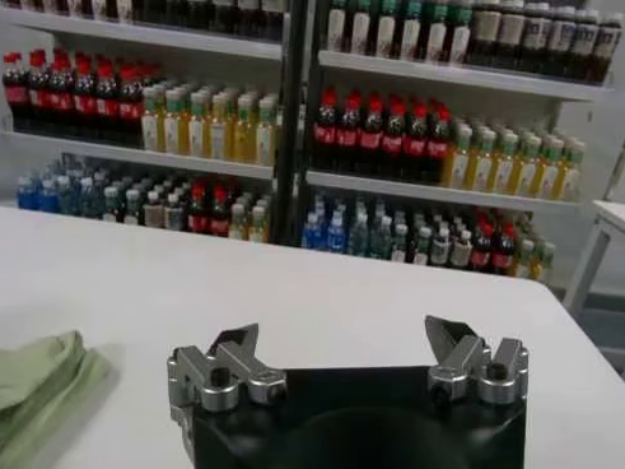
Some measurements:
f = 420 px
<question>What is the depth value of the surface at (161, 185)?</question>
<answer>About 153.2 centimetres from the camera.</answer>
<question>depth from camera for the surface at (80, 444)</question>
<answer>The surface at (80, 444) sits about 32.8 centimetres away.</answer>
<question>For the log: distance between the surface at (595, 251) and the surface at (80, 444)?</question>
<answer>130.4 centimetres or so.</answer>
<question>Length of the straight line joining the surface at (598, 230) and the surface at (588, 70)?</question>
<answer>Close to 49.1 centimetres.</answer>
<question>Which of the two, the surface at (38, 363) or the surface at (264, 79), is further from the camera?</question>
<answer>The surface at (264, 79), I'd say.</answer>
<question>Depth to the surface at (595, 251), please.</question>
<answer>Depth: 116.7 centimetres.</answer>
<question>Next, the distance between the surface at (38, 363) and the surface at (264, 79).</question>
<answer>It comes to 138.0 centimetres.</answer>
